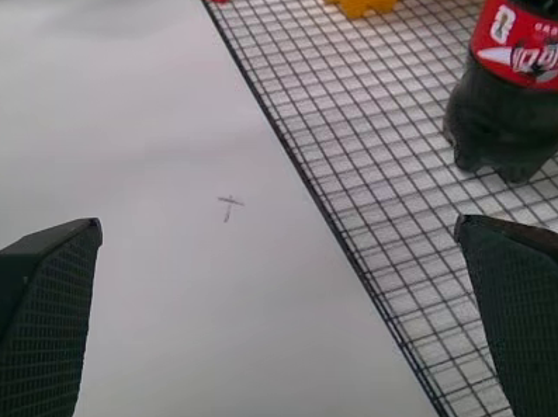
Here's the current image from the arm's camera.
### Verify: the spot at (364, 32) has smaller depth from the camera than the spot at (479, 173).
A: Yes B: No
B

### Let me know the depth of the spot at (340, 312).
A: 5.7 inches B: 9.8 inches
B

### camera to the spot at (367, 371) distance pls
A: 9.2 inches B: 15.0 inches
A

### What depth does the camera see the spot at (390, 63) at?
A: 14.6 inches B: 6.9 inches C: 3.3 inches
A

### Depth to the spot at (425, 211), please.
A: 7.2 inches B: 11.5 inches C: 18.3 inches
B

### Work out how far the spot at (167, 79) is from the camera's viewpoint.
A: 28.2 inches B: 6.6 inches C: 13.6 inches D: 3.2 inches
C

### Distance from the spot at (367, 371) to the spot at (425, 211)?
A: 3.8 inches B: 5.4 inches C: 2.6 inches
A

### distance from the spot at (364, 32) to the spot at (340, 312)?
A: 4.2 inches B: 8.8 inches C: 2.0 inches
B

